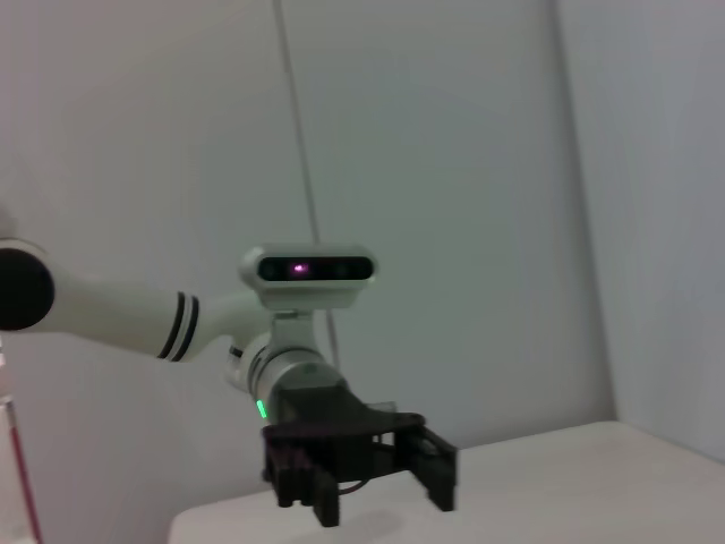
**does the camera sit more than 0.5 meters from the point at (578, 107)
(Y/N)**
Y

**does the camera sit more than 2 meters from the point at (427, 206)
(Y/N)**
N

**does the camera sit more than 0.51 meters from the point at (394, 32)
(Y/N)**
Y

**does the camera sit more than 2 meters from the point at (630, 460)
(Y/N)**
N

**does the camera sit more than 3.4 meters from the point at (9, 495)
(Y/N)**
N

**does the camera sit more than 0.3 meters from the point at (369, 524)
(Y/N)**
Y

